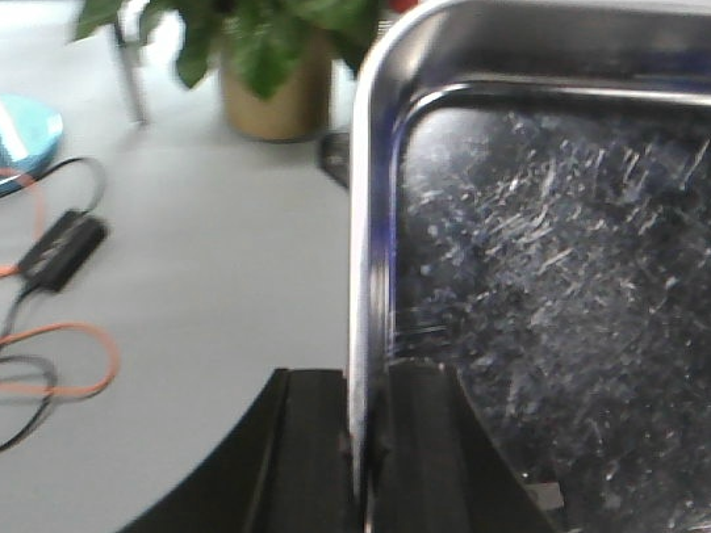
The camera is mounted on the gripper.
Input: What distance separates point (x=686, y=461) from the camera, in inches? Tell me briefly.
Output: Estimated at 7.1 inches.
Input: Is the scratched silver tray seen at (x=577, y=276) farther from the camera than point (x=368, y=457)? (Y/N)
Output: Y.
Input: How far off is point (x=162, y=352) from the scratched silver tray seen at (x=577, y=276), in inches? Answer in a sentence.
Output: I get 43.7 inches.
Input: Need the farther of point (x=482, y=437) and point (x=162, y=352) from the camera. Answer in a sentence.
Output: Point (x=162, y=352) is the more distant one.
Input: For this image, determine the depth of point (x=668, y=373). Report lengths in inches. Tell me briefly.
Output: Somewhere near 6.6 inches.
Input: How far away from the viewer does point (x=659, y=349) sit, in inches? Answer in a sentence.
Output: It's roughly 6.6 inches from the lens.
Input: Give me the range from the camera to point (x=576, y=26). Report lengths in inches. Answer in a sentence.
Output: It's about 7.1 inches away.
